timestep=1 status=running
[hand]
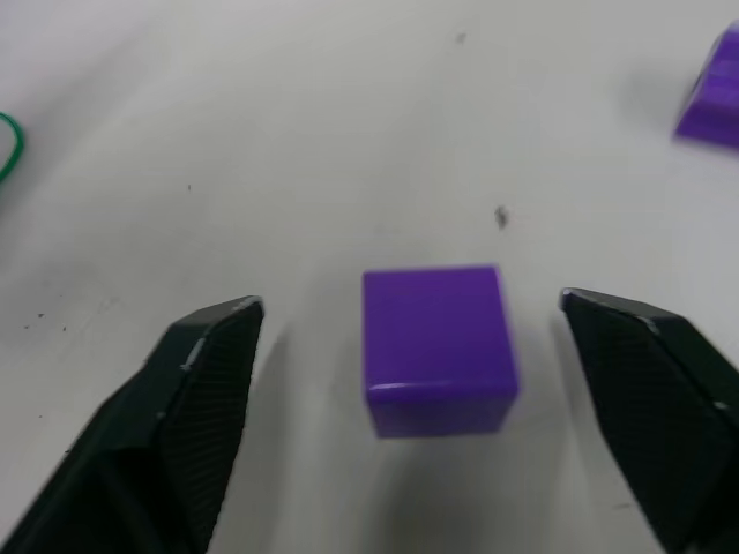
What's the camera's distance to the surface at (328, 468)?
~10.3 cm
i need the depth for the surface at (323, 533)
~9.5 cm
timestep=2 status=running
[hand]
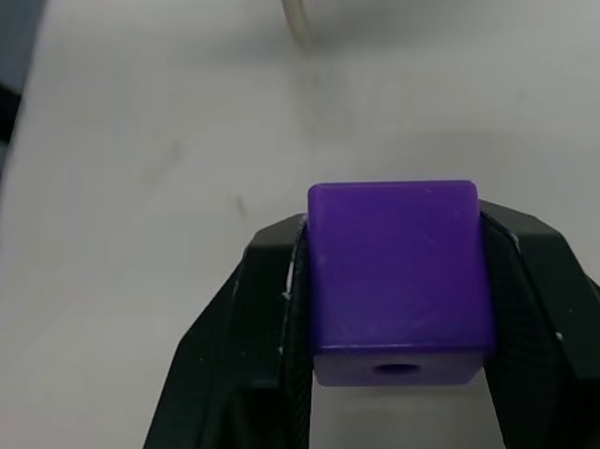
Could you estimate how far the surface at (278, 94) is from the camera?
~14.9 cm
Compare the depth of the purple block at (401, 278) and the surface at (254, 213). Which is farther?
the surface at (254, 213)
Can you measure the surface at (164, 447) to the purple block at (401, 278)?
~3.9 cm
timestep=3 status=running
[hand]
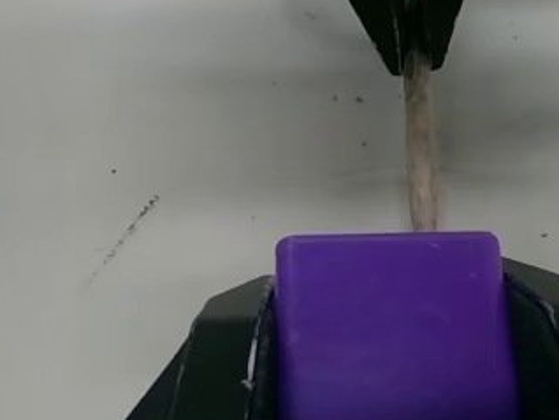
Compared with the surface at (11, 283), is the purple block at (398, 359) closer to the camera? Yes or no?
yes
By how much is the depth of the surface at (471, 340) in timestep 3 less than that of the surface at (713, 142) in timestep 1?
7.0 cm
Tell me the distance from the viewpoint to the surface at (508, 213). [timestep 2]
~8.5 cm
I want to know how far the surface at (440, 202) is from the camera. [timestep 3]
~11.8 cm
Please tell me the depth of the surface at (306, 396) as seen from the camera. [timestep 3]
~7.6 cm
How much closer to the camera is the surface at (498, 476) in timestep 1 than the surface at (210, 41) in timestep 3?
4.7 cm
